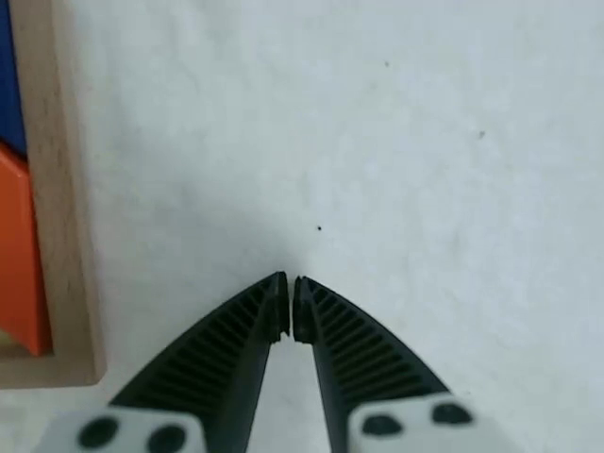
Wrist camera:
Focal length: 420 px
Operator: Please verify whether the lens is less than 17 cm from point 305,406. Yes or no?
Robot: yes
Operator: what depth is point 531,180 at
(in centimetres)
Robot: 11.9 cm or so.
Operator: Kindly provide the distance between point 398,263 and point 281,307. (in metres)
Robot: About 0.036 m apart.
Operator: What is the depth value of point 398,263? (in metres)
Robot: It's 0.123 m away.
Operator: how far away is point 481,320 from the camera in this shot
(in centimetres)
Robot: 12.8 cm, roughly.
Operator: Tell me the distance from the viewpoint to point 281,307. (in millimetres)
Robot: 115 mm.
